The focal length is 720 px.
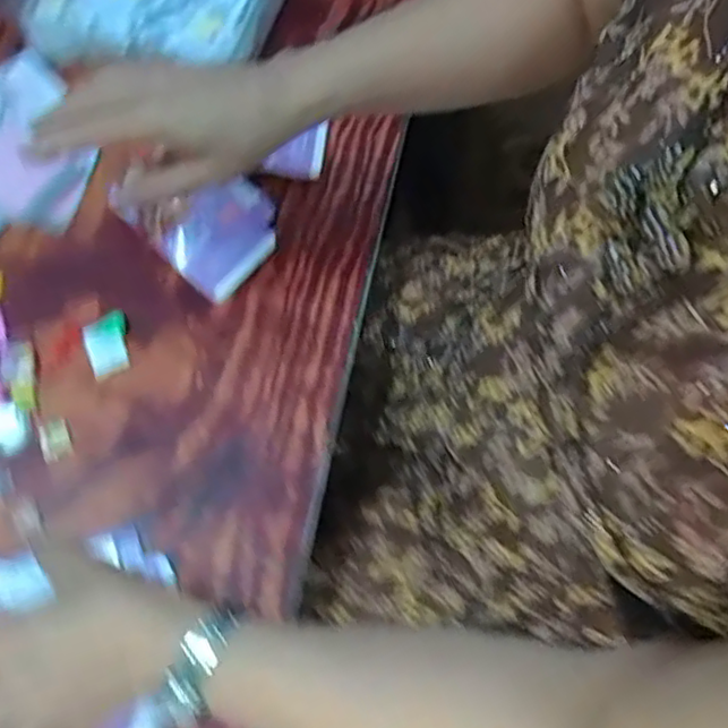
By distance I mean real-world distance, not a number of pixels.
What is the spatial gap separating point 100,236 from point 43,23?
0.651 ft

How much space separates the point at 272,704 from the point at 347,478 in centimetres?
25.8

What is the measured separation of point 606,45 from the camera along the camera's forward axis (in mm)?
290

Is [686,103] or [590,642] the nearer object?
[686,103]

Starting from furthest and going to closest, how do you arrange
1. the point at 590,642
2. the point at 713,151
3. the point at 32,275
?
the point at 32,275
the point at 590,642
the point at 713,151

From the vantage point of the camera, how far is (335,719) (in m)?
0.301

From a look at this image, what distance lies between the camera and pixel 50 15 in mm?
598

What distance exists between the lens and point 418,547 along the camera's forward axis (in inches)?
18.65

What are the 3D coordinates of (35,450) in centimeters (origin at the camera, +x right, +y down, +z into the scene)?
(-21.8, 5.7, 47.8)

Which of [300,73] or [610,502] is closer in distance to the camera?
[610,502]

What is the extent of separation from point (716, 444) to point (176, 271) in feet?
1.317

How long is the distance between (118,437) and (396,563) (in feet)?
0.655

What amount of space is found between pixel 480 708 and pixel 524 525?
0.114 metres

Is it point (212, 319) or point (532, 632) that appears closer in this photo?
point (532, 632)

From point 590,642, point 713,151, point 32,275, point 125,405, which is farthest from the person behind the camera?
point 32,275

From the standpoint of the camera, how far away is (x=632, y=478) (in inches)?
8.93

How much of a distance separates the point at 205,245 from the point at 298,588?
24.8 cm

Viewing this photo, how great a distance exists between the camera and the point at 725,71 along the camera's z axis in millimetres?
232

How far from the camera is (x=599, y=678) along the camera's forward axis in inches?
10.91

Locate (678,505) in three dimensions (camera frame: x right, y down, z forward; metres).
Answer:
(0.090, 0.041, 0.209)

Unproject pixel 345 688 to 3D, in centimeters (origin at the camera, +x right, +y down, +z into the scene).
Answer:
(-0.8, 13.8, 30.9)

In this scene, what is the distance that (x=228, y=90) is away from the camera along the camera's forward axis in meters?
0.425

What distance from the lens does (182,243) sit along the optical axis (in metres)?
0.517
